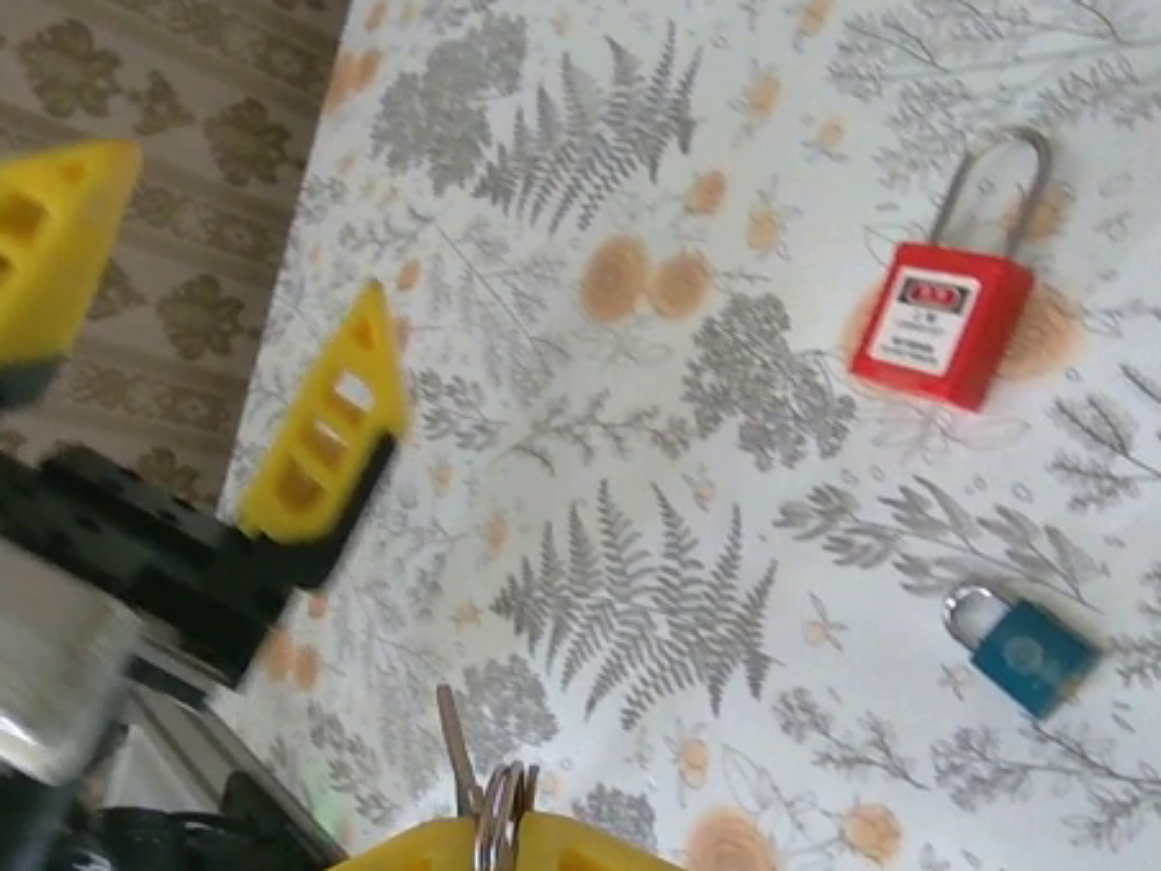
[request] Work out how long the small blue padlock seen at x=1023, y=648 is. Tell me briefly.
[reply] Maybe 46 mm.
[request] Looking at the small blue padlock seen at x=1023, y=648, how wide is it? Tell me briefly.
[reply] Roughly 24 mm.
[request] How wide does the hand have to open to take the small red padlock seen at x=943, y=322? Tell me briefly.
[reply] roughly 34 mm
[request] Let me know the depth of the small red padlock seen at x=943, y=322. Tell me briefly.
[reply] Around 304 mm.
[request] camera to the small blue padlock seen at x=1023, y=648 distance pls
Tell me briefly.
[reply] Depth: 279 mm.
